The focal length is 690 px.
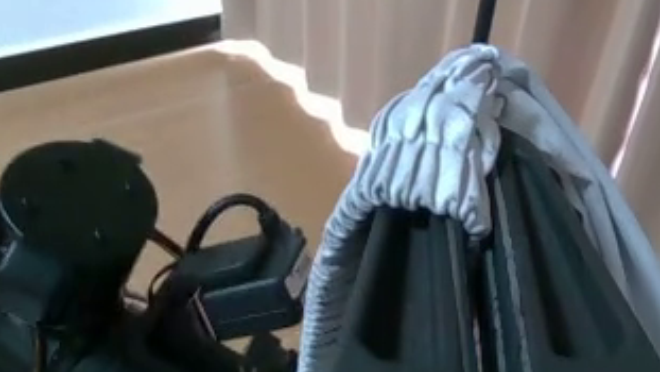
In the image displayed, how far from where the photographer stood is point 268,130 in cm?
165.6

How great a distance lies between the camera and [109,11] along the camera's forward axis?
1954 millimetres

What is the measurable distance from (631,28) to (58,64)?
1.546 meters

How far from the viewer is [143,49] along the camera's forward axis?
197.8 cm

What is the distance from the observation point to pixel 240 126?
66.09 inches

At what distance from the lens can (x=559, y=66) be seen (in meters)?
0.937

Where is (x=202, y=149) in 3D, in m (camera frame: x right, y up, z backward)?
(-0.284, 0.083, -1.613)

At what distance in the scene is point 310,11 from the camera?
4.698 ft

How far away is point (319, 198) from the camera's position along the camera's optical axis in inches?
57.65

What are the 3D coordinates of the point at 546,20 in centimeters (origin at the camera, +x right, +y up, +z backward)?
(30.2, 23.1, -92.7)

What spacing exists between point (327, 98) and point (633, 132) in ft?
2.538

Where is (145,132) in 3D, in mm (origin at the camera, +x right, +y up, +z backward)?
(-428, 126, -1681)

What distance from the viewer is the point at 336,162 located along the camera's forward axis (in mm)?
1546

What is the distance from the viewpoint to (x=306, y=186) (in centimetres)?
149.4
